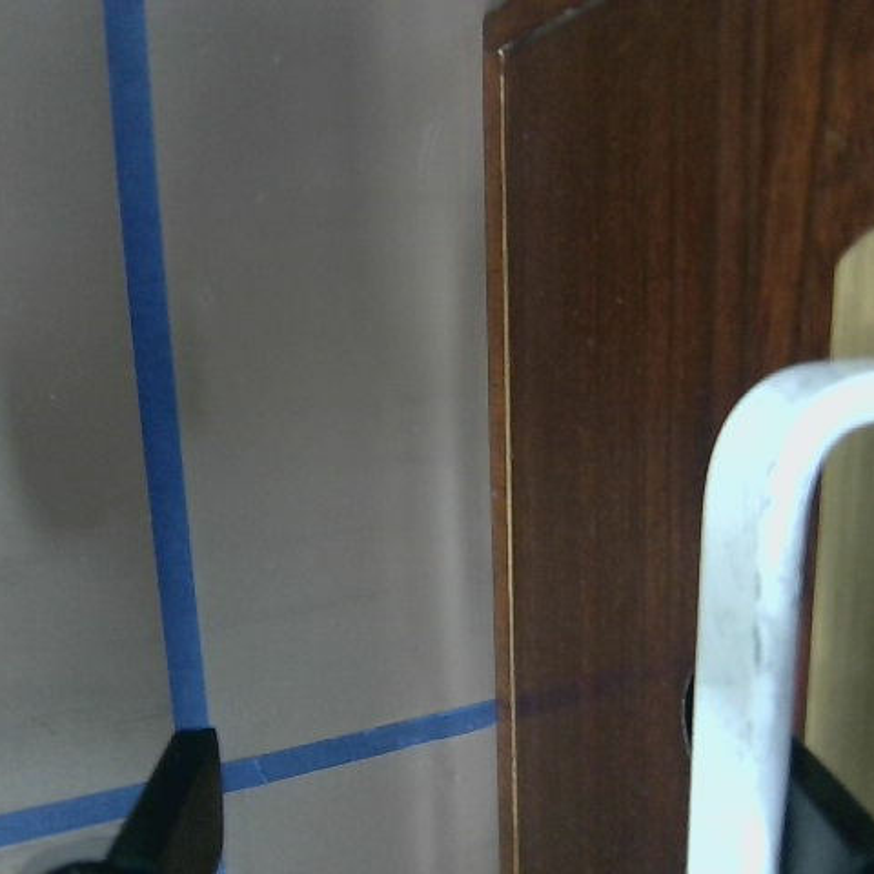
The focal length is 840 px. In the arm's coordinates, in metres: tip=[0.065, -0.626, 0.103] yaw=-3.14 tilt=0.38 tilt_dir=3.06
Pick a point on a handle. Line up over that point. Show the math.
Handle: at (756, 603)
Where the gripper would land: (318, 584)
Offset right in the image ≈ 0.022 m
Offset up in the image ≈ 0.040 m (measured in the arm's xy plane; from this camera angle, the point appears below the landing spot)
Image right, in the arm's axes = (cos(yaw), sin(yaw)) = (cos(-3.14), sin(-3.14)) = (-1.000, -0.002)
Image up, in the arm's axes = (-sin(yaw), cos(yaw)) = (0.002, -1.000)
Move = offset right × image right + offset up × image up = 0.022 × (-1.000, -0.002) + 0.040 × (0.002, -1.000) = (-0.022, -0.040) m
Goal = tip + move = (0.065, -0.626) + (-0.022, -0.040) = (0.043, -0.666) m
Distance to move = √((-0.022)² + (-0.040)²) = 0.046 m
Already lined up (within 0.02 m)? 0.046 ≥ 0.02, so no
